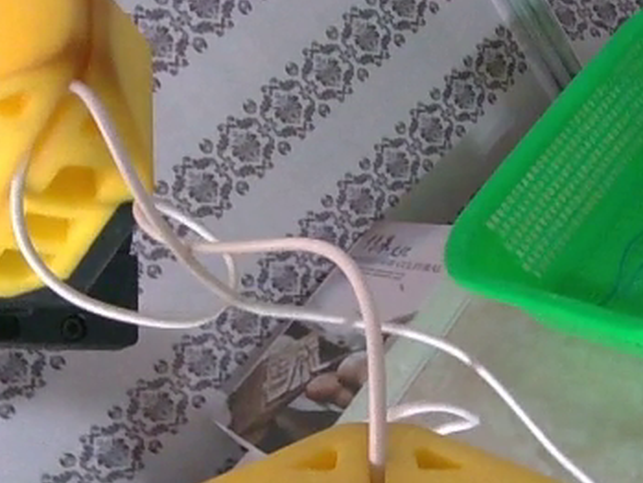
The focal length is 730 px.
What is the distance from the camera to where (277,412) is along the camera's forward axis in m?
0.657

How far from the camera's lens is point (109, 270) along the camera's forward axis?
17.4 centimetres

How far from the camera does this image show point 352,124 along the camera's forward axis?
2.559ft

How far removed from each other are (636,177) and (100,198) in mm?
590

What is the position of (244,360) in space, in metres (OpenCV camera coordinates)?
(-0.079, 0.123, 0.774)

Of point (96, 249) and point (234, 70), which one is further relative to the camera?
point (234, 70)

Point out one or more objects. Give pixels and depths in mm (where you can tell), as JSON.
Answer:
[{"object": "white cable", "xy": [352, 292]}, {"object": "green basket", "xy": [570, 264], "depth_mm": 601}]

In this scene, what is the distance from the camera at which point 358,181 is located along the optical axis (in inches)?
31.28

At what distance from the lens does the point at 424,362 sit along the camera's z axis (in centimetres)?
63.6

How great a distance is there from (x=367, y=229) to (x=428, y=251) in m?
0.123

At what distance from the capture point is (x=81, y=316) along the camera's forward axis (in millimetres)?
174

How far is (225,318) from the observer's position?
2.481 ft

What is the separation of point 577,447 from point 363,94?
1.435 feet

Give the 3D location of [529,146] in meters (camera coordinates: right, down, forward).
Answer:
(0.176, -0.080, 0.600)

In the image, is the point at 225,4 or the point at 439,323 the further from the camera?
the point at 225,4

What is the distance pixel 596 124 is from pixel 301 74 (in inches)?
11.77

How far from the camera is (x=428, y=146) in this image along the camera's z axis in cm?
82.6

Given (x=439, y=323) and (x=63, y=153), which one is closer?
(x=63, y=153)
